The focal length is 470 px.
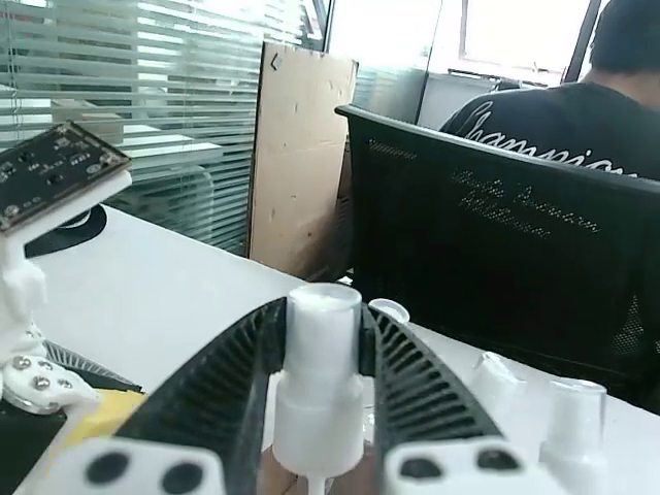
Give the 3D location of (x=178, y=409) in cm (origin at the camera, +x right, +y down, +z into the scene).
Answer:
(-2.8, 3.2, 8.9)

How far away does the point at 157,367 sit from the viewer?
0.40 metres

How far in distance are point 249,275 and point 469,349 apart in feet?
0.89

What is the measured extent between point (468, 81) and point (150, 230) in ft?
7.47

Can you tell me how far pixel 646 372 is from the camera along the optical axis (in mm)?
542

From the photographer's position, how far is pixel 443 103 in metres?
2.59

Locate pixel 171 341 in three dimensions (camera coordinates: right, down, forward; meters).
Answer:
(-0.141, 0.094, 0.433)

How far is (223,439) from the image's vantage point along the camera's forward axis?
8.5 centimetres

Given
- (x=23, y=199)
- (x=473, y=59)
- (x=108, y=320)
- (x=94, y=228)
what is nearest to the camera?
(x=23, y=199)

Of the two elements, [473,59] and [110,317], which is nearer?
[110,317]

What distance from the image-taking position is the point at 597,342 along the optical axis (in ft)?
1.81

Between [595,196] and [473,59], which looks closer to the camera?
[595,196]

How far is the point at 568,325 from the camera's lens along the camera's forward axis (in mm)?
555

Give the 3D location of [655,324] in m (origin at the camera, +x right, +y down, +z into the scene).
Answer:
(0.363, 0.093, 0.513)

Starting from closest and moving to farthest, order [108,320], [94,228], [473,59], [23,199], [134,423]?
[134,423] < [23,199] < [108,320] < [94,228] < [473,59]

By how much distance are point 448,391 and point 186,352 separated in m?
0.37

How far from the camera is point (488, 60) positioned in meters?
2.58

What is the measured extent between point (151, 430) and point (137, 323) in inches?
15.92

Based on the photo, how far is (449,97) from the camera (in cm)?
257.8

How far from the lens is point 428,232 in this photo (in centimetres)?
58.5

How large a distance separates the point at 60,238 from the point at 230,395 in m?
0.57

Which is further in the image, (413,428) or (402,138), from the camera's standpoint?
(402,138)

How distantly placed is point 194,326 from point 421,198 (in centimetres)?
30.1
